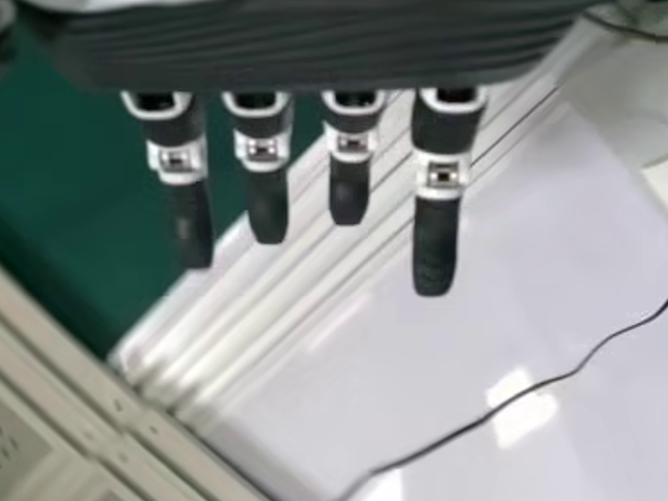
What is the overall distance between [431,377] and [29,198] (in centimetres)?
41.0

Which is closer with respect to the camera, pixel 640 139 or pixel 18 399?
pixel 640 139

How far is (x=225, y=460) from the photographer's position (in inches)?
26.23

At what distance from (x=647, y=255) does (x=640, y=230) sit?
2.3 centimetres

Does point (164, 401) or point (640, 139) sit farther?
point (164, 401)

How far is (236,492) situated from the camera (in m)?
0.667

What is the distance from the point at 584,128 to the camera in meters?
0.487

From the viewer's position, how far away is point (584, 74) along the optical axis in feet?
1.529

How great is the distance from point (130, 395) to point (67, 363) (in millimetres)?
71

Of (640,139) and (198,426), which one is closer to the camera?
(640,139)

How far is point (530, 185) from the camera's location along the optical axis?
1.686 feet

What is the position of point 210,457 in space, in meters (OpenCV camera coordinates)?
(-0.123, 0.209, 0.658)

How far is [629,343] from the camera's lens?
54.7 centimetres

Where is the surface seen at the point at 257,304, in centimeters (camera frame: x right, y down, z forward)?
(-6.7, 4.8, 59.3)

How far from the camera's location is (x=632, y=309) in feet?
1.755

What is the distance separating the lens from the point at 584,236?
52.0cm

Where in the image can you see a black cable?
(579, 369)

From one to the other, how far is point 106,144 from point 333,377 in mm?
292
